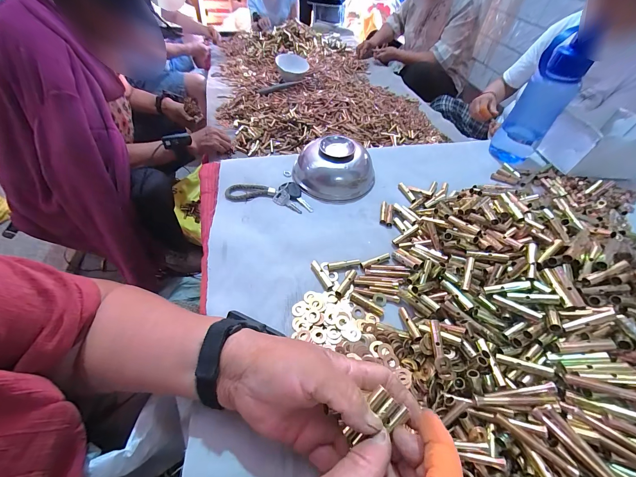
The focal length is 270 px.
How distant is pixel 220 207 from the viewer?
1.363 ft

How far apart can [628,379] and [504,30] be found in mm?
2375

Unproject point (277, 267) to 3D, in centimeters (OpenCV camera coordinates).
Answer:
(-5.3, 3.8, 35.0)

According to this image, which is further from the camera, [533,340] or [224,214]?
[224,214]

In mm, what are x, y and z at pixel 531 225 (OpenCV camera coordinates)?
(255, -15, 321)

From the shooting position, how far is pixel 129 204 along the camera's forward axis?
0.72m

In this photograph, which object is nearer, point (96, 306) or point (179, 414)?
point (96, 306)

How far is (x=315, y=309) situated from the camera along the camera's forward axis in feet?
1.04

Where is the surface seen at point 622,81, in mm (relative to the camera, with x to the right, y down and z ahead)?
(917, -474, 813)

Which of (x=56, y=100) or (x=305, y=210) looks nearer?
(x=305, y=210)

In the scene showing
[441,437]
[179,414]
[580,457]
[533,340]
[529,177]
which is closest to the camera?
[441,437]

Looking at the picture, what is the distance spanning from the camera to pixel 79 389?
269 millimetres

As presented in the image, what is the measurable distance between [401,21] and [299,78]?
110.1 centimetres

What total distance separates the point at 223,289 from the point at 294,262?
94mm

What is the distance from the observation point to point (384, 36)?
67.11 inches

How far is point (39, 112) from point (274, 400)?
84.8 cm

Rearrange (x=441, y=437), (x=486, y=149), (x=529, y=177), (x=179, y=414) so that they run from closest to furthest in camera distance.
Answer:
(x=441, y=437)
(x=179, y=414)
(x=529, y=177)
(x=486, y=149)

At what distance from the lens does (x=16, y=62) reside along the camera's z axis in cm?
57.4

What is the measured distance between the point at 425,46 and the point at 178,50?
4.454ft

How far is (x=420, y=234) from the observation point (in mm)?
399

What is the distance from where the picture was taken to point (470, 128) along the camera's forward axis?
1175mm

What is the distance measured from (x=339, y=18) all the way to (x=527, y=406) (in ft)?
8.18

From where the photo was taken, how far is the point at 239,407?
0.685 ft
